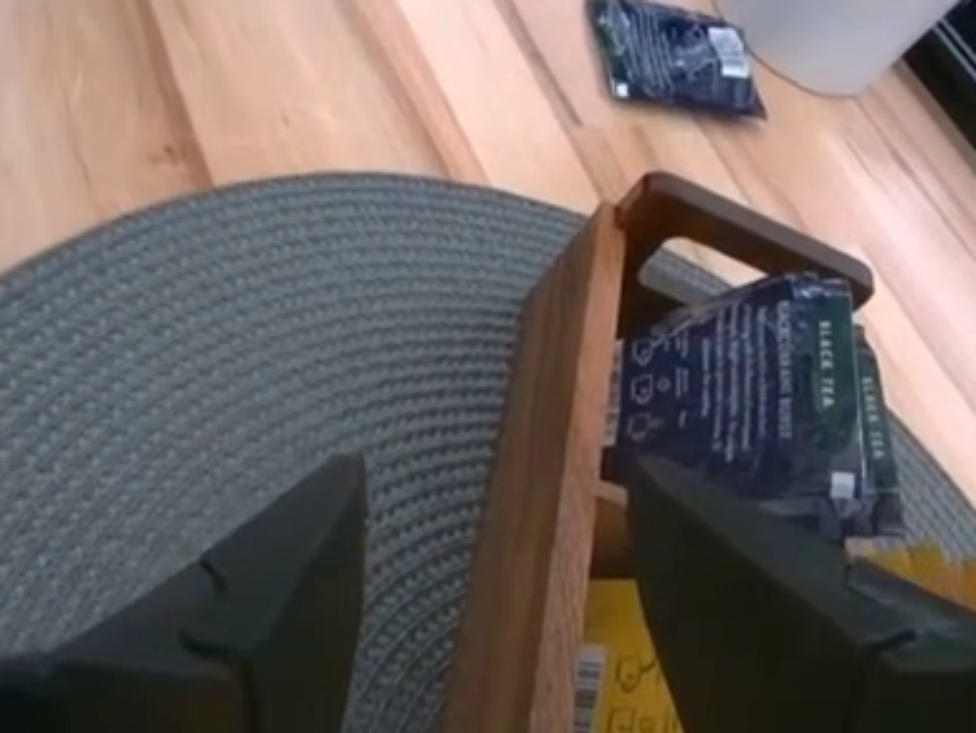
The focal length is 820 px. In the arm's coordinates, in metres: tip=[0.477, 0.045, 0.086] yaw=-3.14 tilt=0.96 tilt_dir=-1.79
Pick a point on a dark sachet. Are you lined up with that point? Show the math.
Dark sachet: at (752, 385)
Going straight down, the gripper lands at: (347, 650)
Gap right in the image ≈ 0.075 m
Gap up in the image ≈ 0.050 m
Image right, in the arm's axes = (cos(yaw), sin(yaw)) = (cos(-3.14), sin(-3.14)) = (-1.000, -0.002)
Image up, in the arm's axes = (-sin(yaw), cos(yaw)) = (0.002, -1.000)
Move = gap right · image right + gap up · image up = 0.075 · (-1.000, -0.002) + 0.050 · (0.002, -1.000) = (-0.075, -0.050) m
Goal = tip + move = (0.477, 0.045) + (-0.075, -0.050) = (0.402, -0.005) m
Length of the move = √((-0.075)² + (-0.050)²) = 0.090 m
Lined up (within 0.02 m)? 0.090 ≥ 0.02, so no
